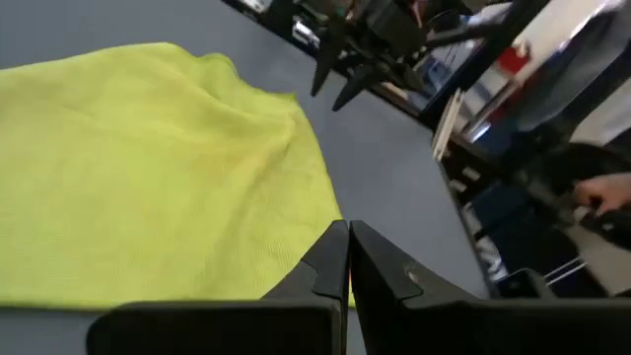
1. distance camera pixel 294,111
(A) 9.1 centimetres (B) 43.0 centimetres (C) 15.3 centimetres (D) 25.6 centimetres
(B) 43.0 centimetres
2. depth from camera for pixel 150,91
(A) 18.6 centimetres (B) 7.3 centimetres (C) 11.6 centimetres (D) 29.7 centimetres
(D) 29.7 centimetres
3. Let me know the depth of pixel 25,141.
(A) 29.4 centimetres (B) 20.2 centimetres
(B) 20.2 centimetres
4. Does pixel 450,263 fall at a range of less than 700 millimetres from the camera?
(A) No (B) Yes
(B) Yes
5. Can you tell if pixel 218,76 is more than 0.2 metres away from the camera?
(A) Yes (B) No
(A) Yes
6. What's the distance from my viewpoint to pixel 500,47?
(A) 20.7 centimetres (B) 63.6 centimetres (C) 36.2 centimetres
(B) 63.6 centimetres
